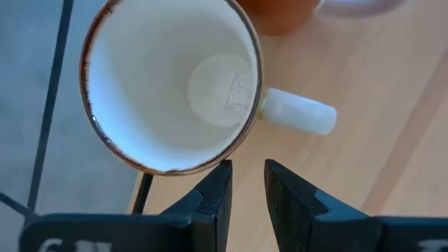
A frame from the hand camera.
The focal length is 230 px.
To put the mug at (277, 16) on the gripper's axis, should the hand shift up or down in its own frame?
Up
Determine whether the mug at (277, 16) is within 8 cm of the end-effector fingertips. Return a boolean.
False
